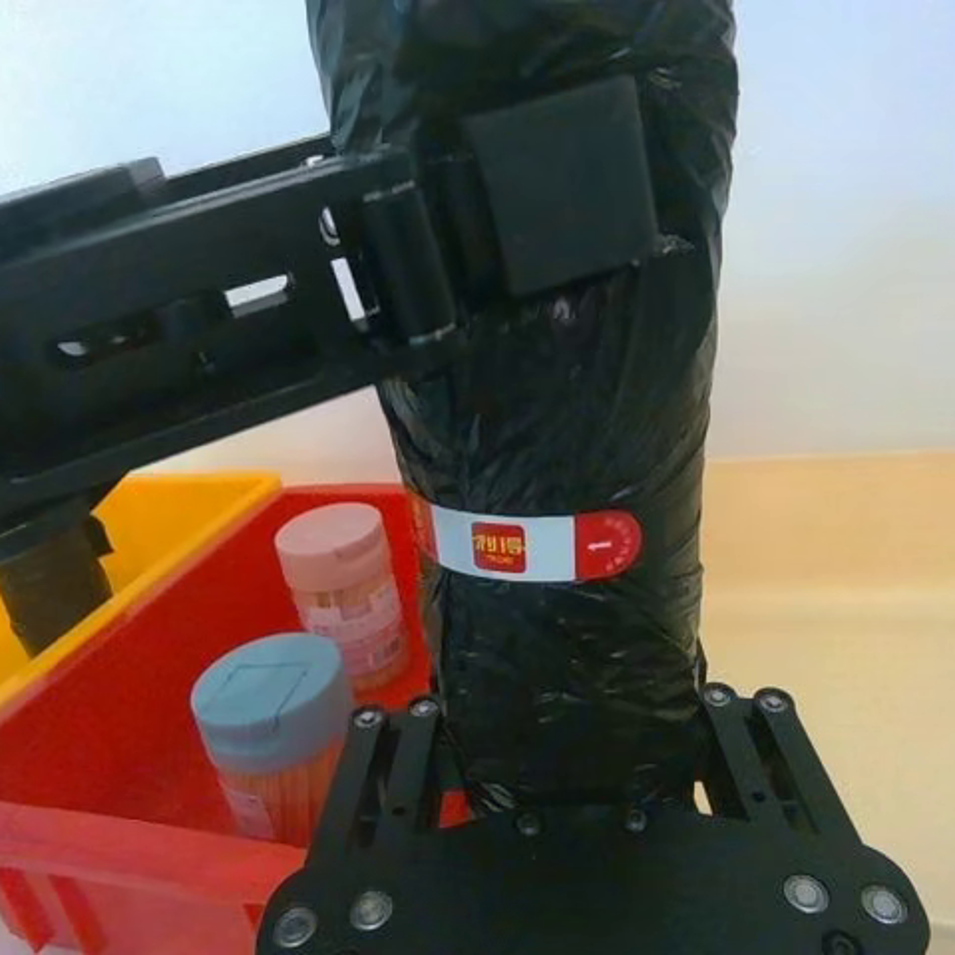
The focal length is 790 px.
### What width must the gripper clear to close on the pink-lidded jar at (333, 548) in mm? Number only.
43

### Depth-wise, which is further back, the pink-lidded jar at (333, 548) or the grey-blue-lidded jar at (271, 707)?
pink-lidded jar

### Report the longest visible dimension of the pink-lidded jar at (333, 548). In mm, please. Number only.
88

